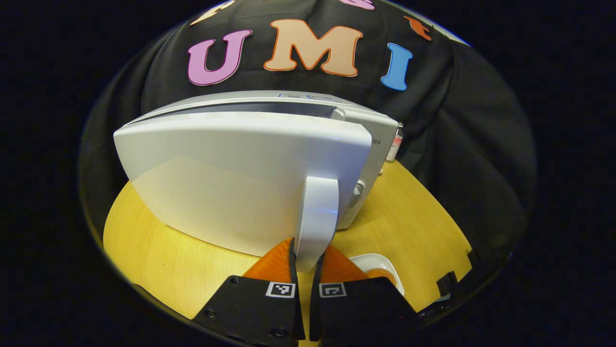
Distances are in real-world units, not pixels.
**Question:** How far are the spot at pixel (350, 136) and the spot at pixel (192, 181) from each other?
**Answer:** It's about 13.6 cm.

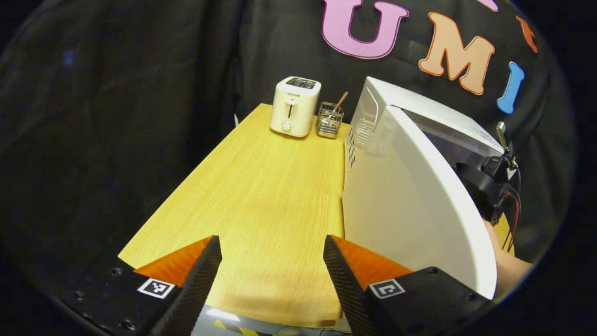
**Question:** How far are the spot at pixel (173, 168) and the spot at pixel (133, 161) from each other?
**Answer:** It's about 14.5 cm.

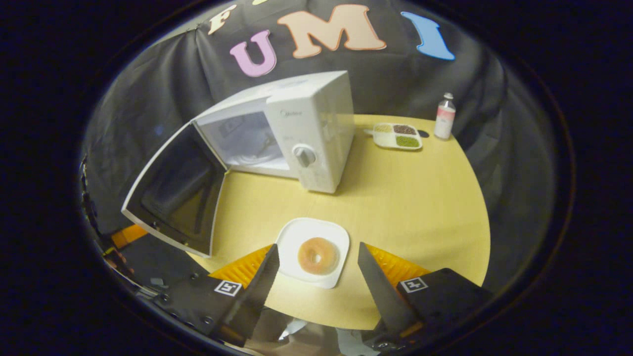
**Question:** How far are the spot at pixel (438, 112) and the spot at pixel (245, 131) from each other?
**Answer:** It's about 67.4 cm.

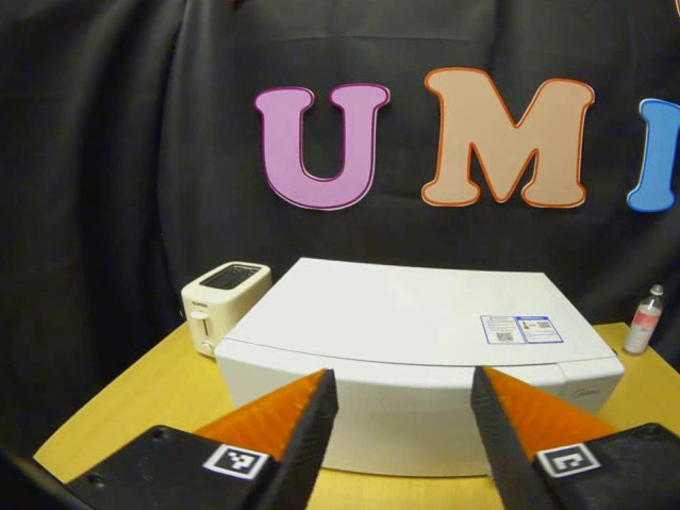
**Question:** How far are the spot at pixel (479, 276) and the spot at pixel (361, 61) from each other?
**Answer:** It's about 54.1 cm.

